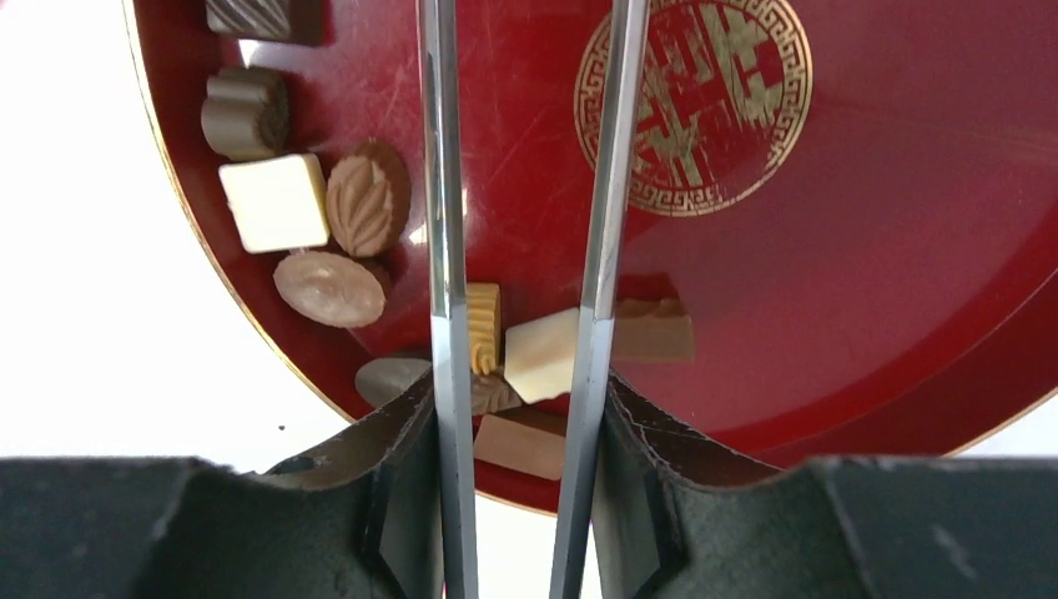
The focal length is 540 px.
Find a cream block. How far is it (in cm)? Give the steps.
Position in the image: (277, 186)
Endpoints: (231, 212), (323, 197)
Size in the image = √((323 - 231)² + (212 - 197)²) = 93 px
Physical size ≈ 2.9 cm
Distance = focal length · physical size / size in the image = 540 · 2.9 / 93 = 16.8 cm
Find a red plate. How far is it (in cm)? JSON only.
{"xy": [842, 215], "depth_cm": 17.5}
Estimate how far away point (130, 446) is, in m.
0.230
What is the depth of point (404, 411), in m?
0.100
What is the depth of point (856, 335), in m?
0.194
